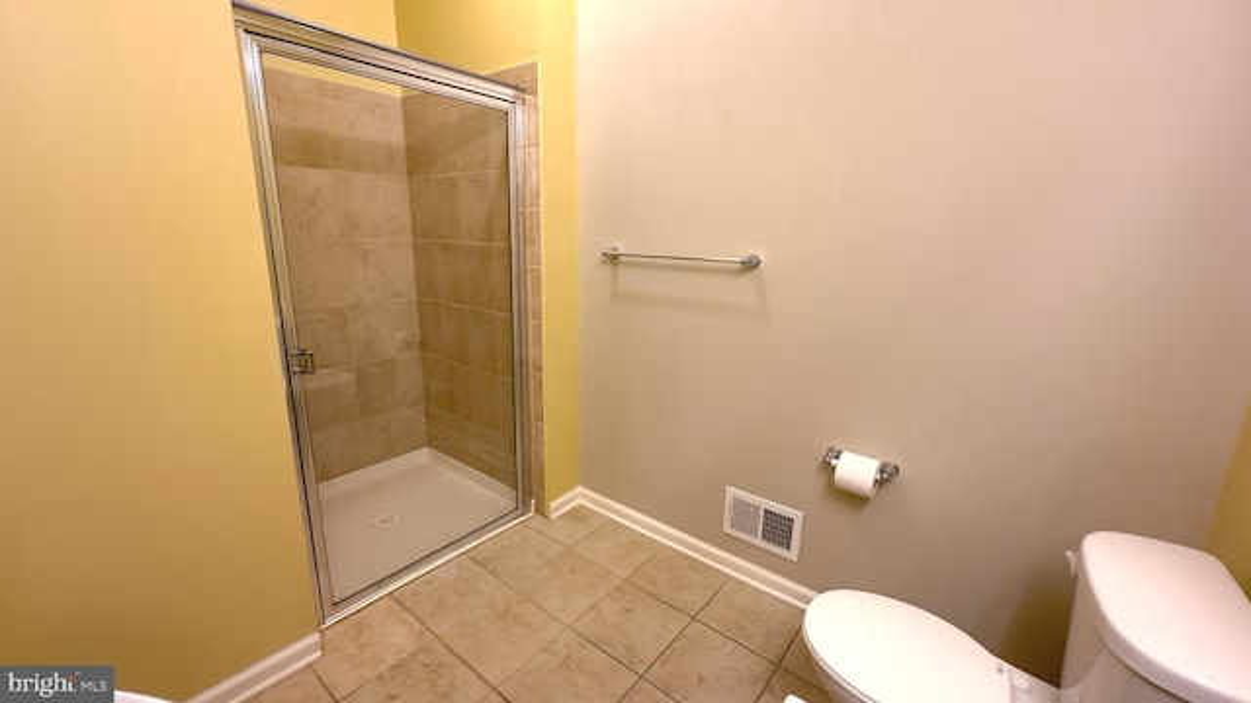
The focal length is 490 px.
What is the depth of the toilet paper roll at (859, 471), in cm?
138.8
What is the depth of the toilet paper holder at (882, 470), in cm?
138.8
